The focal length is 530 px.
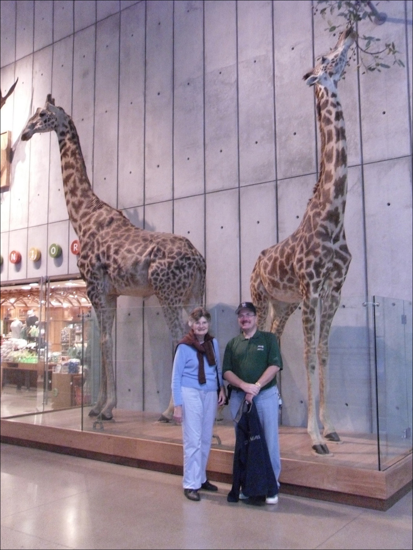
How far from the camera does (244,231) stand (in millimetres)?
6320

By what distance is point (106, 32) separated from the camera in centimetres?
809

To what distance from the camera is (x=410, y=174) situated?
17.3ft

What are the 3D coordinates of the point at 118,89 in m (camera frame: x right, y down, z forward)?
(-1.28, -2.71, 7.82)

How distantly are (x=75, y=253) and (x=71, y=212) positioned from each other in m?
1.60

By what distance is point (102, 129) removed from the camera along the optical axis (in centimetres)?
795

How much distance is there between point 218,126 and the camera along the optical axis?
6.71m

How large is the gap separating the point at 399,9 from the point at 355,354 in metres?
3.69

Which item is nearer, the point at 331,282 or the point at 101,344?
the point at 331,282

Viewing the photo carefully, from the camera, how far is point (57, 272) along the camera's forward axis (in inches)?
320

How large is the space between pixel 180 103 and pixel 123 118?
1025 millimetres

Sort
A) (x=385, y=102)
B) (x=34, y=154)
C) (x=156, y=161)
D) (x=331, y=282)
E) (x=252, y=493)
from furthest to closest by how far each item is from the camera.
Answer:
1. (x=34, y=154)
2. (x=156, y=161)
3. (x=385, y=102)
4. (x=331, y=282)
5. (x=252, y=493)

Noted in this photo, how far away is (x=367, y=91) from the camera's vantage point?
5652mm

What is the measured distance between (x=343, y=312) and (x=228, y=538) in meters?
1.90

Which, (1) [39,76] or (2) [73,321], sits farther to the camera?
(1) [39,76]

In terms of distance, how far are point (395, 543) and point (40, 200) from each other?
723cm

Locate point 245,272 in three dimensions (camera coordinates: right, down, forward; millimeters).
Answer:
(458, -24, 6242)

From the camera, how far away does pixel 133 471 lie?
16.4 ft

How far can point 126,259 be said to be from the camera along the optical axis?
573cm

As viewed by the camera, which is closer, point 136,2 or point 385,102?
point 385,102

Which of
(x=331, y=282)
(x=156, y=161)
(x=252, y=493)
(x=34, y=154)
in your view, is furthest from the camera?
(x=34, y=154)

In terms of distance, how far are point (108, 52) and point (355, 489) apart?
6.93 m

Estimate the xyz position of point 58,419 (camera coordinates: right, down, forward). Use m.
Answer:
(-1.67, 1.63, 6.04)
